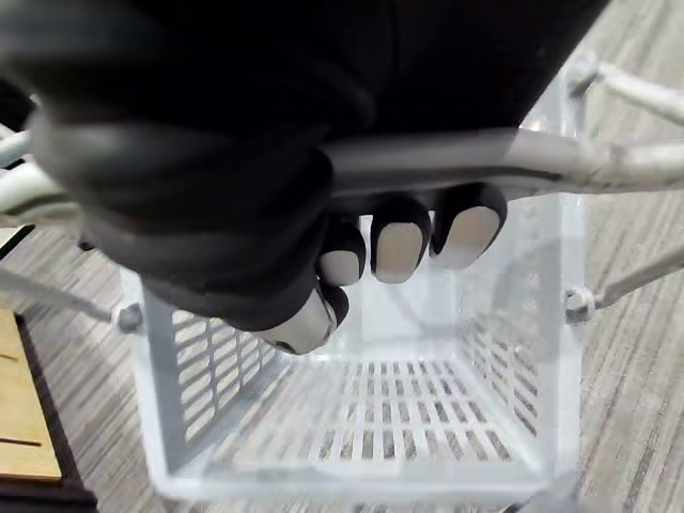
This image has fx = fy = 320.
Pixel 312,292 is how far from the camera?
A. 20.9 centimetres
B. 32.3 centimetres
C. 8.8 centimetres
D. 13.6 centimetres
=> C
As seen in the photo, which lies farther from the camera: pixel 235,317 or pixel 449,314?
A. pixel 449,314
B. pixel 235,317
=> A
Determine whether pixel 416,138 is located at a distance greater than 3 centimetres from the camera.
A. No
B. Yes
=> B
What's the camera depth reading for pixel 510,170?
A. 29.0 centimetres
B. 7.6 centimetres
C. 56.7 centimetres
D. 14.9 centimetres
=> B
Taking depth into account, what's the distance between pixel 510,170 and pixel 563,186?
=> 1.6 centimetres
Tell me the distance between the camera and pixel 507,165.
A. 4.7 centimetres
B. 3.0 centimetres
C. 11.9 centimetres
D. 7.5 centimetres
=> D
